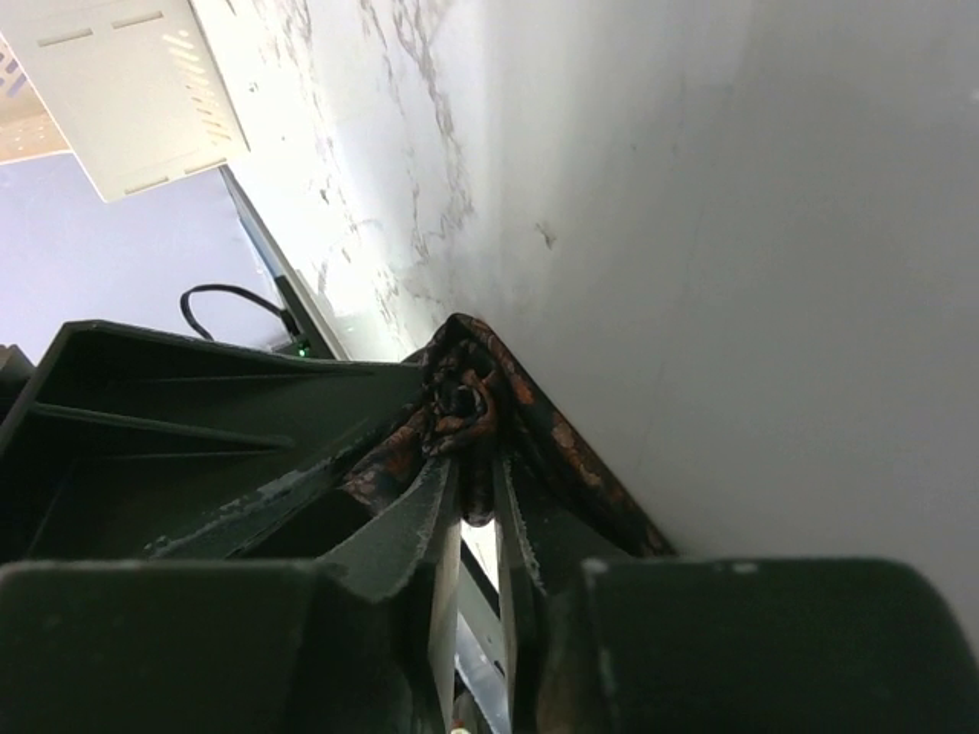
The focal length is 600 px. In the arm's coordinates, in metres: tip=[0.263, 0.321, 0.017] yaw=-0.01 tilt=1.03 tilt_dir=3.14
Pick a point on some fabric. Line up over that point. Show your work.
Fabric: pixel (481, 401)
Going straight down, the gripper lands at: (515, 432)
Error right in the image ~ 0.001 m
Error up in the image ~ 0.021 m
Image right, in the arm's axes = (cos(yaw), sin(yaw)) = (cos(-0.01), sin(-0.01)) = (1.000, -0.010)
Image up, in the arm's axes = (-sin(yaw), cos(yaw)) = (0.010, 1.000)
Move = error right * image right + error up * image up = 0.001 * (1.000, -0.010) + 0.021 * (0.010, 1.000) = (0.001, 0.021) m
New position = tip + move = (0.263, 0.321) + (0.001, 0.021) = (0.264, 0.342) m
Length of the move = sqrt(0.001**2 + 0.021**2) = 0.021 m
Lined up to begin with (within 0.02 m)? 0.021 >= 0.02, so no
